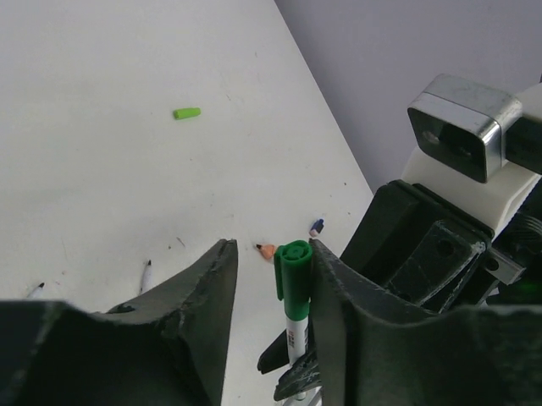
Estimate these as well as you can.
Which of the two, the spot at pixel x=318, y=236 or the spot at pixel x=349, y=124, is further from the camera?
The spot at pixel x=349, y=124.
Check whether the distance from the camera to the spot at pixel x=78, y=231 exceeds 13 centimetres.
Yes.
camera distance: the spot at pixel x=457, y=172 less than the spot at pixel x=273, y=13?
Yes.
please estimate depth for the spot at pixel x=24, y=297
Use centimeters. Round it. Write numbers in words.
Twenty-eight centimetres.
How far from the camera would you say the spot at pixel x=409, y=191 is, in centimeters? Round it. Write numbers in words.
Eighteen centimetres.
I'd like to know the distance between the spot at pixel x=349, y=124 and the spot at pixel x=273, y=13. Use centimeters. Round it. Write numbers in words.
Thirty centimetres.
